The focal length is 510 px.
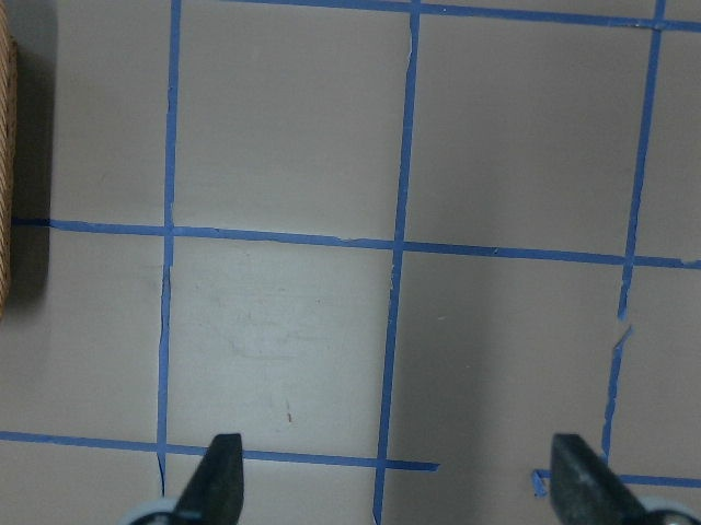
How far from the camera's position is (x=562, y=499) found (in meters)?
0.134

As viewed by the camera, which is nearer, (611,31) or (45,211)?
(611,31)

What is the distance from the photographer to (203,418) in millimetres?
548

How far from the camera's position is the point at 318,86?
0.496 meters

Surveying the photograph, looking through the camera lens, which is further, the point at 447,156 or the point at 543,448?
the point at 543,448

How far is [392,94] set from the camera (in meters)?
0.497

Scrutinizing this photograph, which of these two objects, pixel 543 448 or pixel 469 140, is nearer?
pixel 469 140

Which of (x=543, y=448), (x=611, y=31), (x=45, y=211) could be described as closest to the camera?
(x=611, y=31)

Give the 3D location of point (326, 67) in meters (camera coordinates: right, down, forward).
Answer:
(-0.031, -0.187, 0.493)

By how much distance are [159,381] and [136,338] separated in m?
0.051

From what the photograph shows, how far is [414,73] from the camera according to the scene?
19.41 inches

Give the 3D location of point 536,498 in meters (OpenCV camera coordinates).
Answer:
(0.195, 0.262, 0.563)

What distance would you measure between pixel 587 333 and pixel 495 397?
4.61 inches

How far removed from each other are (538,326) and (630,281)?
103mm

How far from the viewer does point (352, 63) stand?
492mm

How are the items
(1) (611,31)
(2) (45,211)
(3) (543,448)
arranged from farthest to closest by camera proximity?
1. (3) (543,448)
2. (2) (45,211)
3. (1) (611,31)

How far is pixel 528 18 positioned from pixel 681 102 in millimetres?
171

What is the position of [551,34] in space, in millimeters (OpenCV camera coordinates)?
(182, -215, 485)

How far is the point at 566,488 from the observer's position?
5.22 inches

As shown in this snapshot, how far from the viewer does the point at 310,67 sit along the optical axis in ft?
1.619

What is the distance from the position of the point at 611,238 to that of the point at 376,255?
9.40 inches

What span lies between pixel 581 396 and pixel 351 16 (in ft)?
1.485

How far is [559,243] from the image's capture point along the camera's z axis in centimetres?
52.0
